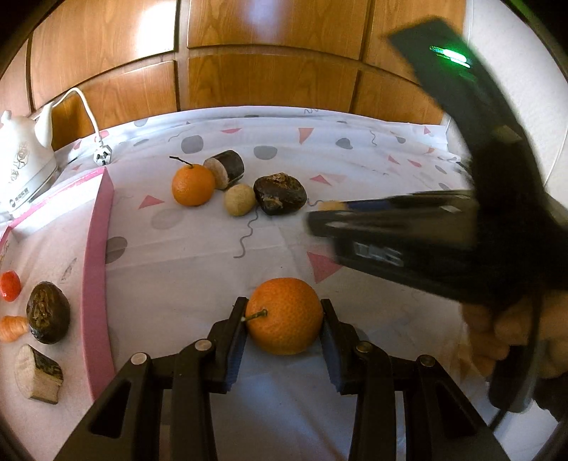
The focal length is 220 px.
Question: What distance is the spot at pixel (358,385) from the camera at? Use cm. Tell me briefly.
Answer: Around 6.2 centimeters.

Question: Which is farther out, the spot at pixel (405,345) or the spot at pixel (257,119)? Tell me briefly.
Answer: The more distant is the spot at pixel (257,119).

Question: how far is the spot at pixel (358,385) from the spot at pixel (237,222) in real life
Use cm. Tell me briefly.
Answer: Roughly 14.4 centimeters in a straight line.

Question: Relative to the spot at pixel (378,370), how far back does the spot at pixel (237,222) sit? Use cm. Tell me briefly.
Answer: 11.1 centimeters.

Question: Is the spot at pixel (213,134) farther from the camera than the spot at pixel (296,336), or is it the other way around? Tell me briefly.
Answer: the spot at pixel (213,134)

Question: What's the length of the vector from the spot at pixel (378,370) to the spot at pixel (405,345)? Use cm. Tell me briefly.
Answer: roughly 6.9 centimeters

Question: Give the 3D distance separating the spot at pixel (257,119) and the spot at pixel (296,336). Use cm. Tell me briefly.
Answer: It comes to 37.4 centimeters.

